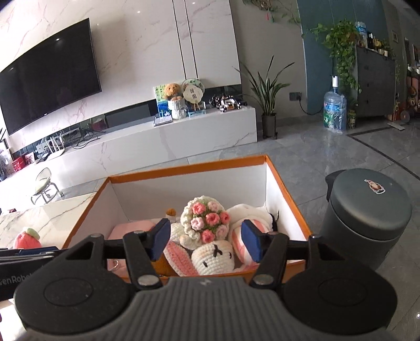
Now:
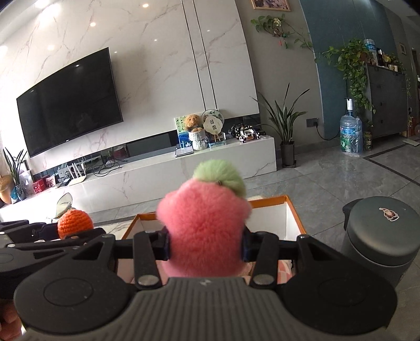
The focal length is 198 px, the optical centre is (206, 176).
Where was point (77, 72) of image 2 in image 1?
[57, 46]
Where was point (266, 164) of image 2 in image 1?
[246, 135]
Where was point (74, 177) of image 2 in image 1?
[52, 151]
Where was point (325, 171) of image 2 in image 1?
[307, 144]
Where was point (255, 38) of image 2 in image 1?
[241, 10]
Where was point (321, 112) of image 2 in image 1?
[305, 86]
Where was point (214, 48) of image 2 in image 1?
[197, 18]
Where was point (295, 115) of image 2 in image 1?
[277, 86]
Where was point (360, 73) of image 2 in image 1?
[347, 53]
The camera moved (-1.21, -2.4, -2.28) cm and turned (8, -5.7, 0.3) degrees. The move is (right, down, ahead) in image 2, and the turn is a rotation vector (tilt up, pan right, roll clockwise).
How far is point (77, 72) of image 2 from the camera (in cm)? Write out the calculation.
Match in image 1: (57, 46)
Lens distortion: too large to triangulate
Depth ≈ 124.3 cm
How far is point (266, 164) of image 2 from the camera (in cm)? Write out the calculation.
Match in image 1: (246, 135)
Lens distortion: small
Corrected for the turn = (246, 135) rotated by (-8, 5.7, -0.3) degrees = (266, 162)
Shift in y = 162 − 164 = -2 px, too small to triangulate
Depth ≈ 161.4 cm
